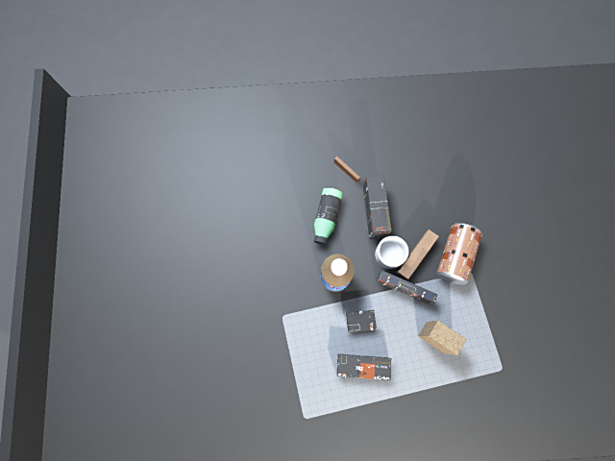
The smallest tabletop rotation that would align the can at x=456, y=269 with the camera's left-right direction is 69 degrees.
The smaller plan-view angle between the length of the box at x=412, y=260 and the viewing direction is 40 degrees.
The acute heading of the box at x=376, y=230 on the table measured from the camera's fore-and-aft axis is 3 degrees.
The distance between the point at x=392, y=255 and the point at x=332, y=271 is 8 inches.
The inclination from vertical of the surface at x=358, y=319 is 90 degrees.
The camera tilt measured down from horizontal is 76 degrees.
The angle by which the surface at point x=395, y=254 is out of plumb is 90 degrees.
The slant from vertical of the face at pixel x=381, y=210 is 90 degrees.
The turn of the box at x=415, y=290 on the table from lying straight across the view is 24 degrees.
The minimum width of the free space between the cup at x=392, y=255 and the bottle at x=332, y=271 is 3 inches.
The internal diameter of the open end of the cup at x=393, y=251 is 2 inches.
